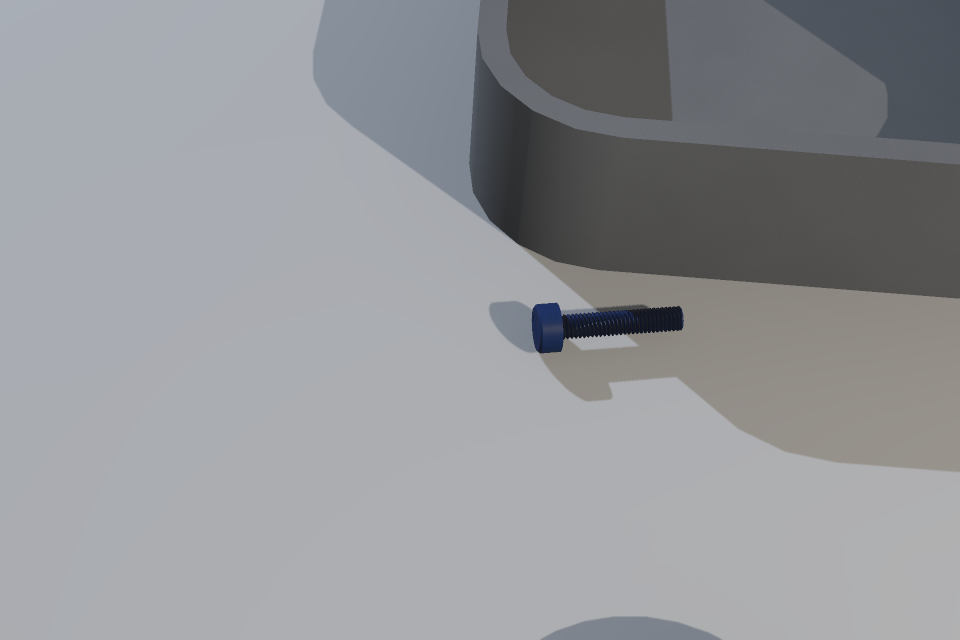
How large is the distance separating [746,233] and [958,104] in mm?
99

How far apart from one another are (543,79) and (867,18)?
0.343ft

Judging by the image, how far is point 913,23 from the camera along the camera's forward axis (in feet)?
1.193

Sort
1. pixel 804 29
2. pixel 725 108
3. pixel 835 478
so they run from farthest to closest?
pixel 804 29, pixel 725 108, pixel 835 478

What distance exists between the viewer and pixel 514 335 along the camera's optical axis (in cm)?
28.4

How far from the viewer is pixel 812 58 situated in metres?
0.350

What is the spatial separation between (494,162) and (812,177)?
0.074m

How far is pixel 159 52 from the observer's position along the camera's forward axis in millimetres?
342

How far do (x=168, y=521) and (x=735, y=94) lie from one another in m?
0.193

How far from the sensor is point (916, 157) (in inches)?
10.46

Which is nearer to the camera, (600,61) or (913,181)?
(913,181)

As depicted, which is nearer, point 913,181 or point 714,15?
point 913,181

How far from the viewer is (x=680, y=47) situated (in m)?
0.350

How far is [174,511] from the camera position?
0.250 m

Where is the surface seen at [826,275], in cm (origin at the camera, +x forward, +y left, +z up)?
(29.5, -8.4, 1.1)

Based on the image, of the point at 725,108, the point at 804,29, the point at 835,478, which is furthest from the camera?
the point at 804,29

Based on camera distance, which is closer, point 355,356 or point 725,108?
point 355,356

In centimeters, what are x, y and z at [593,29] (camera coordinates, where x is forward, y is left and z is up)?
(35.4, -3.3, 8.5)

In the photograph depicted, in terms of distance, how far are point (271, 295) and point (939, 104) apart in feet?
0.636

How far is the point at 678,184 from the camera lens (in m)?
0.275

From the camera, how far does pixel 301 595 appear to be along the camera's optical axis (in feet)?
0.788

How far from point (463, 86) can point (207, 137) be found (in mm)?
72

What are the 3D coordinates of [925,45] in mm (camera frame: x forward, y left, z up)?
(357, -131, 81)
